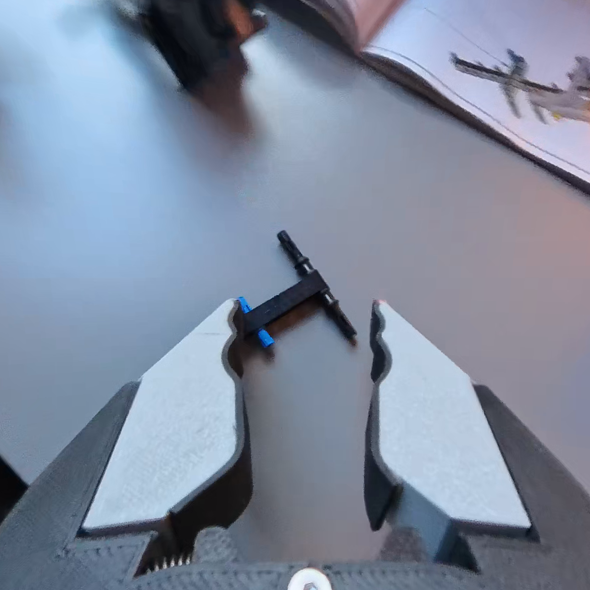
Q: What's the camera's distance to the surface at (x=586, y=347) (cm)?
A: 16.7
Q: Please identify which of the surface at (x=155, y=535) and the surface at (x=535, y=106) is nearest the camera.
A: surface at (x=155, y=535)
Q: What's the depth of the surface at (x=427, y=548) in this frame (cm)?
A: 6.0
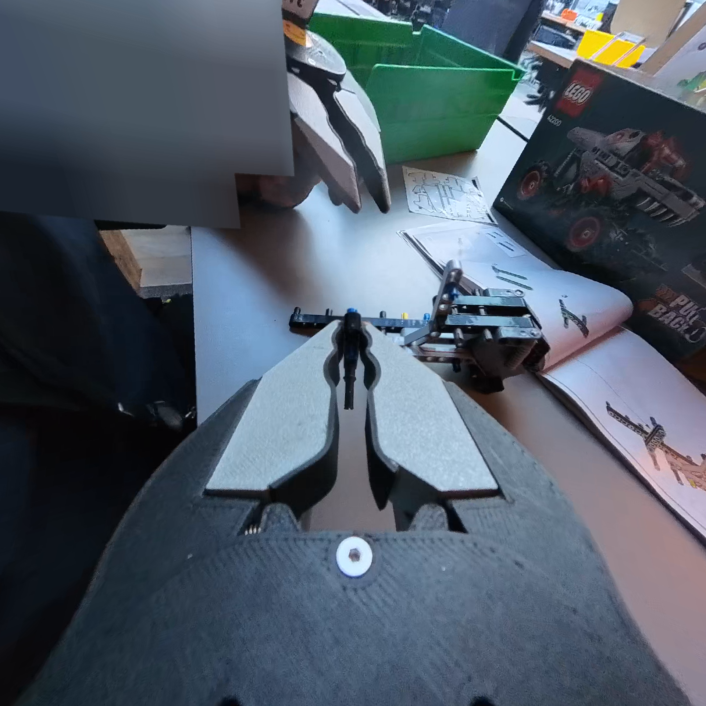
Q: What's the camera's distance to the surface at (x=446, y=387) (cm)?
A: 9.4
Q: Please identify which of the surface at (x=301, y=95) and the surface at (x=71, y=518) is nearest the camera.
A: surface at (x=71, y=518)
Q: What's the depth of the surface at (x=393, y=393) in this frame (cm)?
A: 9.1
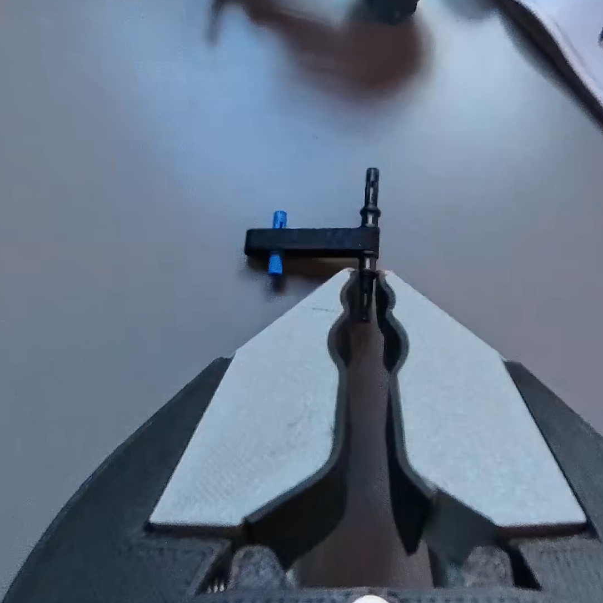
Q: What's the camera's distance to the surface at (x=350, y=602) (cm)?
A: 5.0
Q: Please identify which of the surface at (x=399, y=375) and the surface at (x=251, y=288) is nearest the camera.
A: surface at (x=399, y=375)
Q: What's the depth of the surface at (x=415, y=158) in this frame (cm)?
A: 17.6
